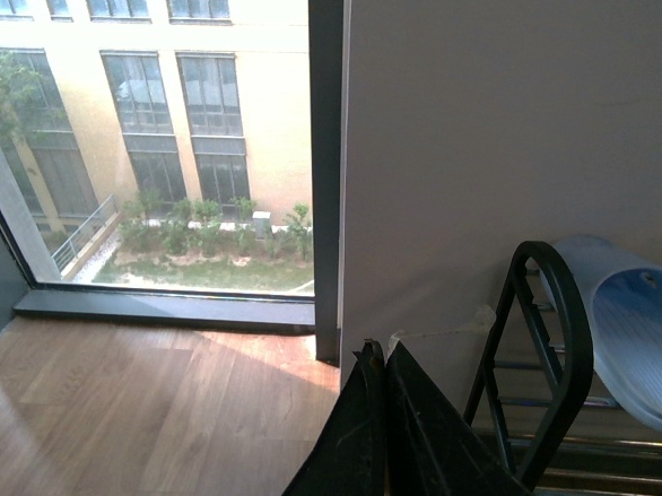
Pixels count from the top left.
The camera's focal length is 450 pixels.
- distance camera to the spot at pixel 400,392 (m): 0.08
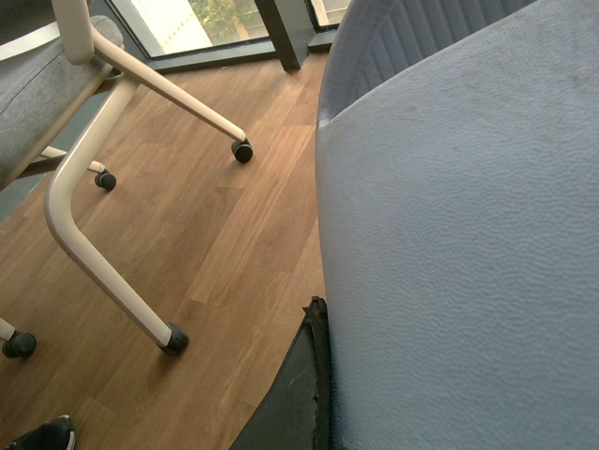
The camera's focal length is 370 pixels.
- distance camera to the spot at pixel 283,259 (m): 0.80
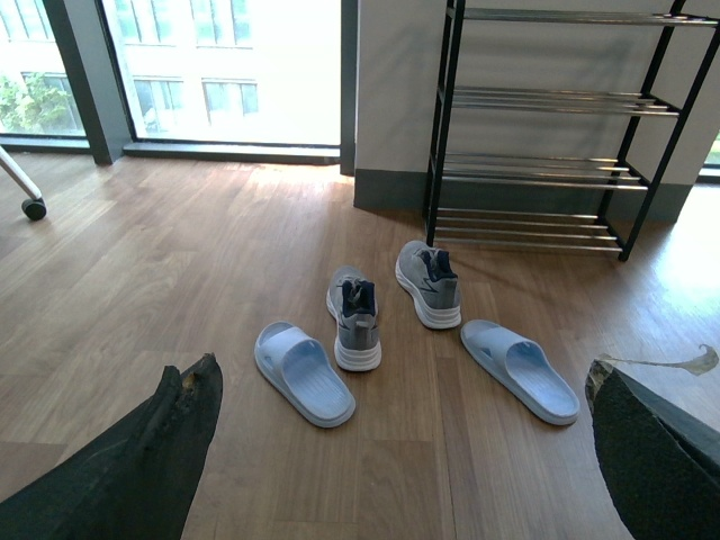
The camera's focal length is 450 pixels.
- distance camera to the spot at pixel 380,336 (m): 0.89
